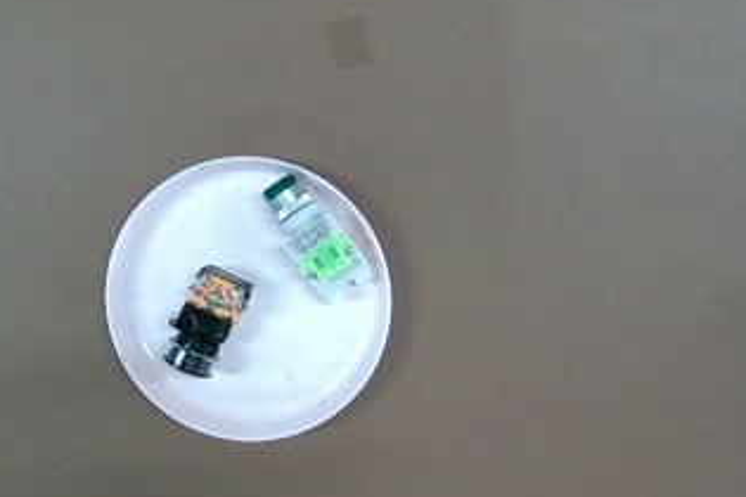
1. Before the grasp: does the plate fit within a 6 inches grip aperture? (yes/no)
No
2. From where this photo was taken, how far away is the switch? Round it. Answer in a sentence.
It's about 23 inches away.
